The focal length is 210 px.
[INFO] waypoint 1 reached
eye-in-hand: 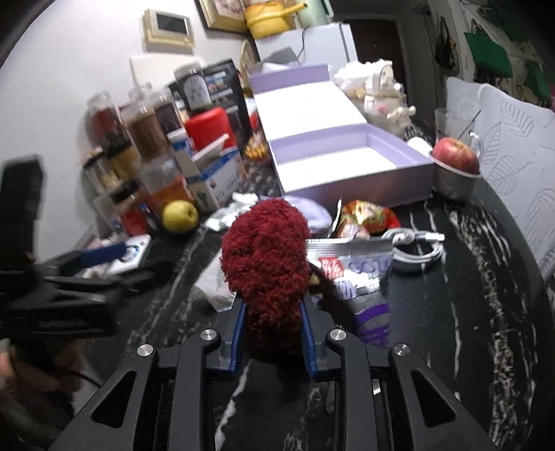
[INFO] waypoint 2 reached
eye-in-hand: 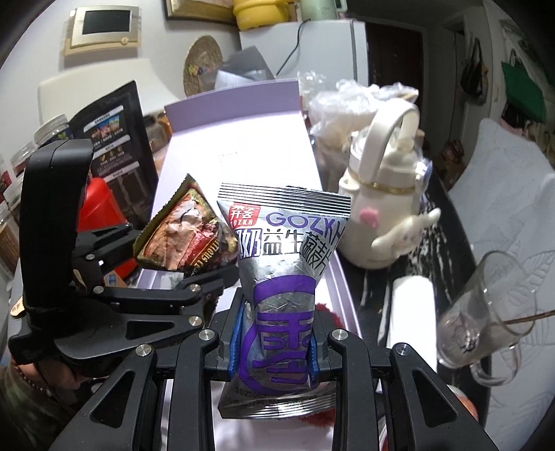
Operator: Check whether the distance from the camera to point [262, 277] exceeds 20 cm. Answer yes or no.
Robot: no
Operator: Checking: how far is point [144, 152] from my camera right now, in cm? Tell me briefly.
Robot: Somewhere near 27.9 cm.
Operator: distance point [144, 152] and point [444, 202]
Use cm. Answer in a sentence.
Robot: They're about 56.9 cm apart.
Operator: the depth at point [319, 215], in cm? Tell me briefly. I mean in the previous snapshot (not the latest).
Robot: Estimated at 19.1 cm.
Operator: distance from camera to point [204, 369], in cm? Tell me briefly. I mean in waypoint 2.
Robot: Depth: 6.2 cm.
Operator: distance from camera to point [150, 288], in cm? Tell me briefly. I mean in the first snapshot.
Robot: Looks like 11.6 cm.
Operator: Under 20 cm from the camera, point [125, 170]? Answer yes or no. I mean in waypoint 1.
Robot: no
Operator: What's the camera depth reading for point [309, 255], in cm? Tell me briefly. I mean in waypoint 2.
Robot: Depth: 8.5 cm.
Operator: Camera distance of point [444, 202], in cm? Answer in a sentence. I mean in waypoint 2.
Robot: That's 33.5 cm.
